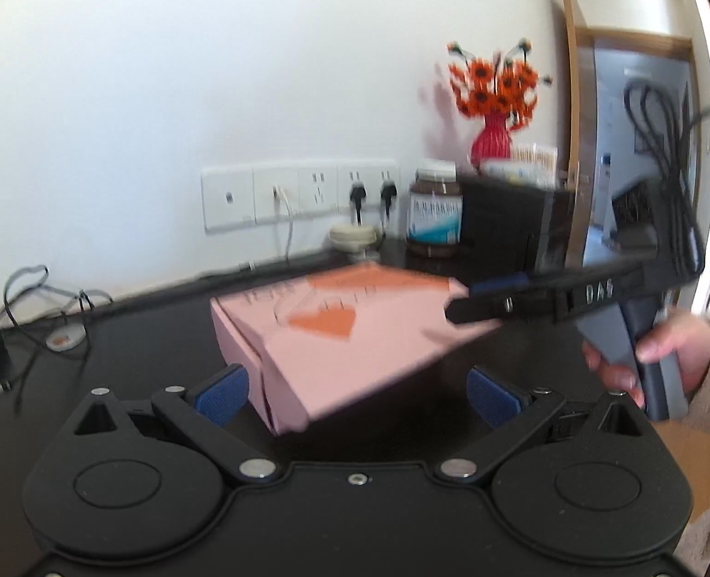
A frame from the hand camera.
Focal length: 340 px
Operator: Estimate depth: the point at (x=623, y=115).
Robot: 2908 millimeters
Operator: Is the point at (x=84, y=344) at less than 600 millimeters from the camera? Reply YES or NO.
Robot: YES
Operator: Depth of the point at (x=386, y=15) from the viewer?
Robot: 569 millimeters
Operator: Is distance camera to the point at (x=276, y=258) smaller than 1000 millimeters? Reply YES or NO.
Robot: YES
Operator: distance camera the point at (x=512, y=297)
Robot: 170 millimeters
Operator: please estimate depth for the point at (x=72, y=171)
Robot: 328 millimeters
